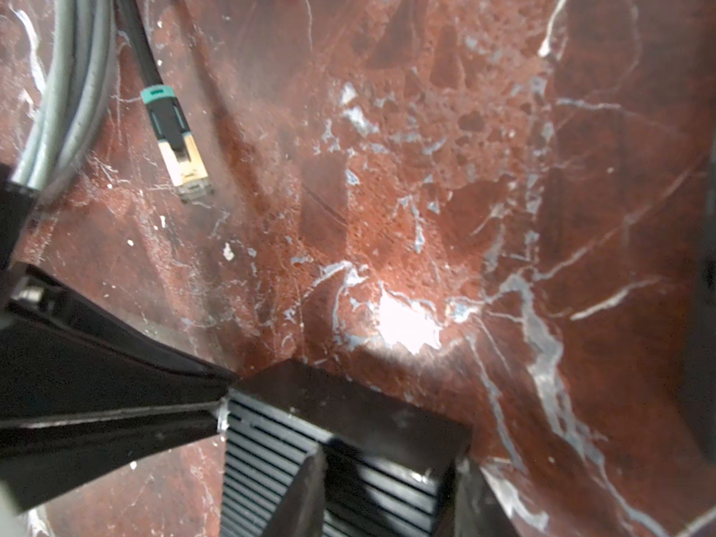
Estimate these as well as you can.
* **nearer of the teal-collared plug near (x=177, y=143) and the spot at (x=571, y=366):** The spot at (x=571, y=366)
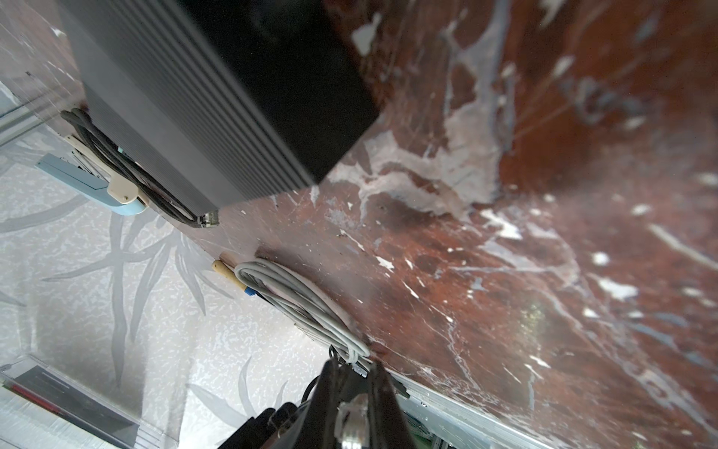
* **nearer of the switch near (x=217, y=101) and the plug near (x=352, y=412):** The switch
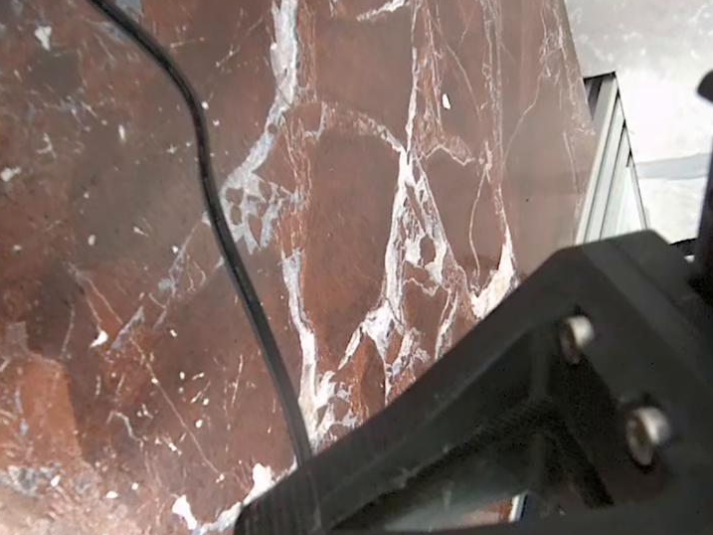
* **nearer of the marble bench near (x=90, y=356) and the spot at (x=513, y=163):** The marble bench near (x=90, y=356)
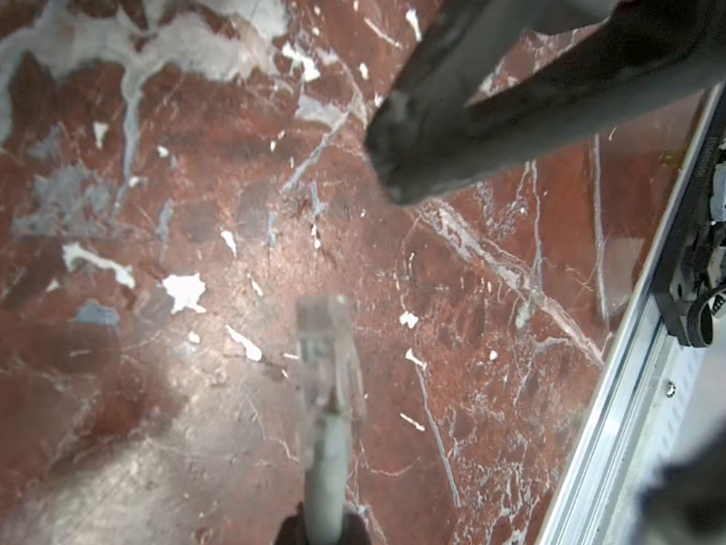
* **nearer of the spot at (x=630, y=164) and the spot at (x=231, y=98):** The spot at (x=231, y=98)
